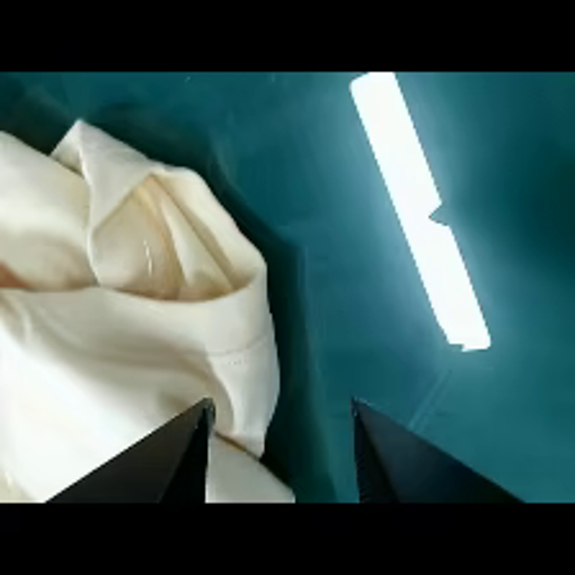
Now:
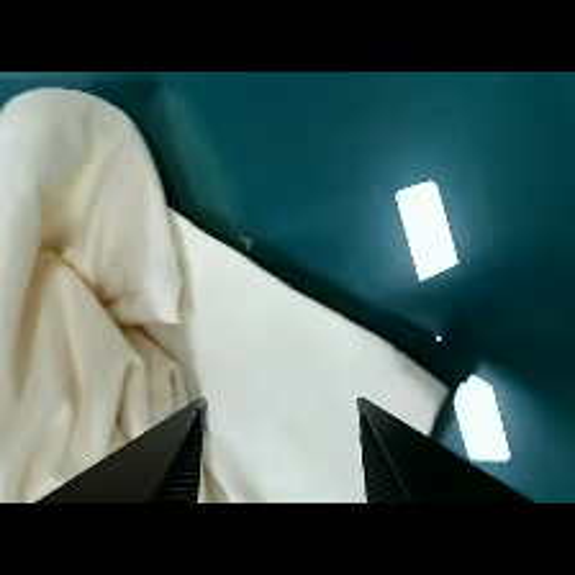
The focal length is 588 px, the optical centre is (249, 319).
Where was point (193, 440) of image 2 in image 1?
on the gripper
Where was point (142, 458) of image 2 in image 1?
on the gripper
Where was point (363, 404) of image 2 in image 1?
on the gripper
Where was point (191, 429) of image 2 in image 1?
on the gripper
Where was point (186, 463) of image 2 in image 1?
on the gripper
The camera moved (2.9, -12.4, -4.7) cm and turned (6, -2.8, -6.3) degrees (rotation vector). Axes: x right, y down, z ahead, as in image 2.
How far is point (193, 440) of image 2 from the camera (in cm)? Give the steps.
Same point in image 1: it moves with the camera, so can't triangulate
Depth by eye ≈ 15.0 cm
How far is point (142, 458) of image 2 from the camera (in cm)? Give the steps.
Same point in image 1: it moves with the camera, so can't triangulate
Depth by eye ≈ 12.6 cm
